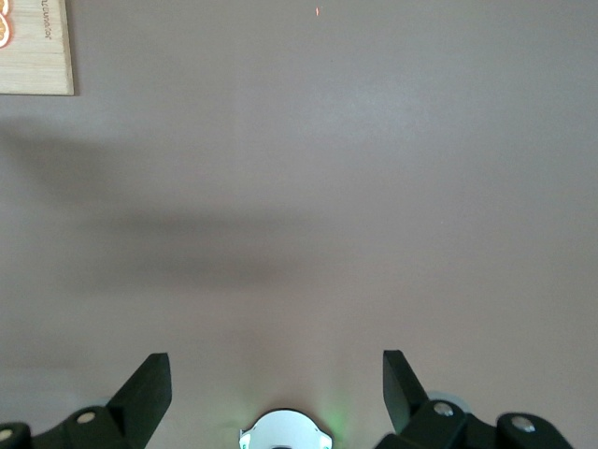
> Check which of pixel (x=408, y=398) and pixel (x=426, y=103) is farther from the camera.
pixel (x=426, y=103)
> Length of the straight line joining pixel (x=327, y=201) and pixel (x=288, y=23)?
0.298 meters
> Work out how far pixel (x=377, y=265) is from the camera's viewpoint.
0.663 meters
> Could you check if pixel (x=327, y=201) is closer to the camera than 0.3 meters?
no
> What's the distance from my viewpoint to pixel (x=11, y=189)?
0.655 meters
> Give the depth of pixel (x=288, y=23) relative to the camera.
0.582 meters
> How far is it from pixel (x=266, y=120) over to pixel (x=426, y=103)?
0.269 meters
